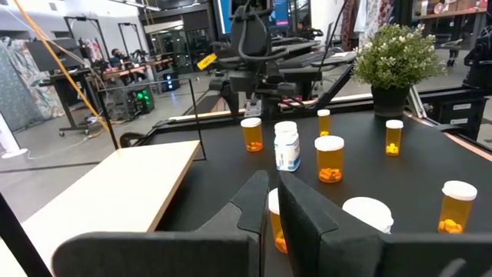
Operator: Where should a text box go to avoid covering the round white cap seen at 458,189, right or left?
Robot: left
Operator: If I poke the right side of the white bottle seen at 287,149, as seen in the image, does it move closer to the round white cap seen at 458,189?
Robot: no
